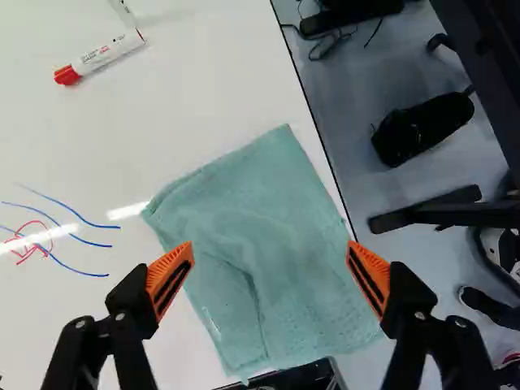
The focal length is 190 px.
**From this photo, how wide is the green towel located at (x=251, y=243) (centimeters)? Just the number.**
19.8

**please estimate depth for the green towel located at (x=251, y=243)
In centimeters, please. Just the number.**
21.0

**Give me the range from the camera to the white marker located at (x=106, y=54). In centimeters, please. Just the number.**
23.3

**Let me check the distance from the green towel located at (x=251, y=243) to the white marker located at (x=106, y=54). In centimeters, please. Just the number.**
29.0

